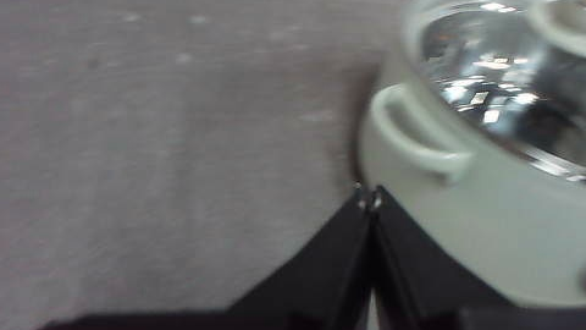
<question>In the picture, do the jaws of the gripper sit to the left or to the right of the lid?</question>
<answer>left</answer>
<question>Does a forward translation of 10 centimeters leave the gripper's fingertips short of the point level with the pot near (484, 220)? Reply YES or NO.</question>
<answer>YES</answer>
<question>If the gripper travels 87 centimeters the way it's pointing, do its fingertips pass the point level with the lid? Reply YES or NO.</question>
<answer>YES</answer>
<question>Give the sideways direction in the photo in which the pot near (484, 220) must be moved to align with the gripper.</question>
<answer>left</answer>
